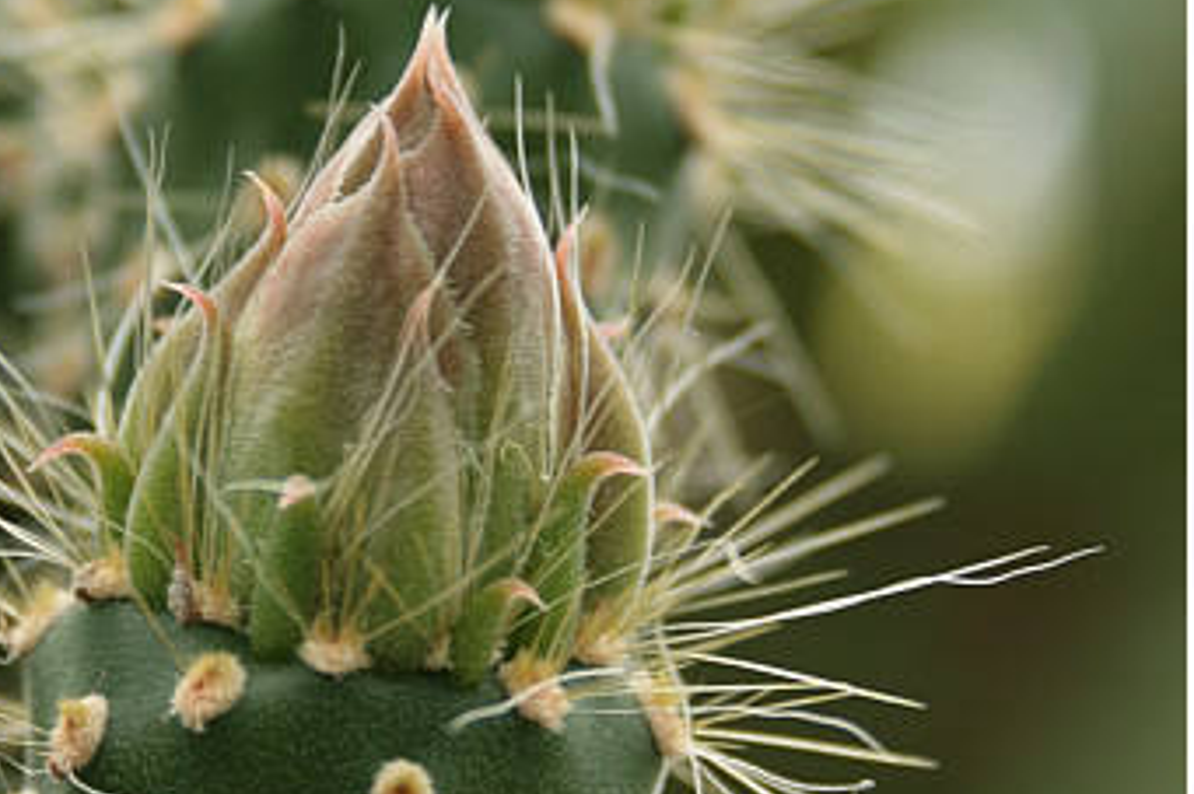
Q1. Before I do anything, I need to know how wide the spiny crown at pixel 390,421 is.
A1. 30 mm

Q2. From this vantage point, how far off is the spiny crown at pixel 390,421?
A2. 185 mm

